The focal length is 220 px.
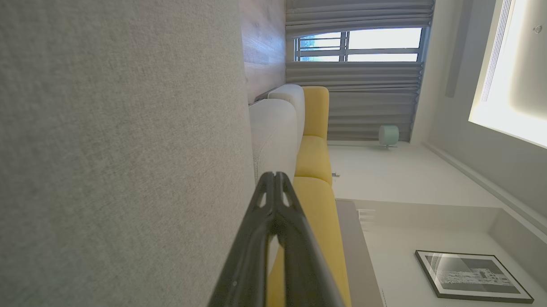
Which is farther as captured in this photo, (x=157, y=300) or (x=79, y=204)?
(x=157, y=300)

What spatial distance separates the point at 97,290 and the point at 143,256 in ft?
0.130

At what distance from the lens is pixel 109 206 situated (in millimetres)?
146

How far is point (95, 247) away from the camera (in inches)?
5.25

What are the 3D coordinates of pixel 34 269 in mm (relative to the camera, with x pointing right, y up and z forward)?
(-119, -58, 99)

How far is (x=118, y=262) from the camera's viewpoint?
5.94 inches

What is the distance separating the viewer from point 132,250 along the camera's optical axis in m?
0.165

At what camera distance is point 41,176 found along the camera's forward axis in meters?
0.104

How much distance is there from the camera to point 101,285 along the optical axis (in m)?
0.136

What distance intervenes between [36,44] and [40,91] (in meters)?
0.022

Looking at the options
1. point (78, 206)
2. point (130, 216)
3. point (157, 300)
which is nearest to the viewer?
point (78, 206)

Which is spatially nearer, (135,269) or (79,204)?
(79,204)

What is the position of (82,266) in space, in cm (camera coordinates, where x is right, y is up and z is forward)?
(-11.6, -6.9, 12.4)

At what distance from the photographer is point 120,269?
5.99 inches

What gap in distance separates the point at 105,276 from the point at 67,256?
34mm

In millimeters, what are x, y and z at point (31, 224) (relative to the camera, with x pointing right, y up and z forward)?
(-119, -35, 99)

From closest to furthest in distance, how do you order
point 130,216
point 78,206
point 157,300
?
point 78,206 → point 130,216 → point 157,300

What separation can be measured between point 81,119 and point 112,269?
4.11 inches

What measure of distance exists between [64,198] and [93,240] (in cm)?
3.5

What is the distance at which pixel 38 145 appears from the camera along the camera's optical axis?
0.102 m

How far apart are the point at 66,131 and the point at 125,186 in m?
0.053

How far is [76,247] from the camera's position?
122 mm
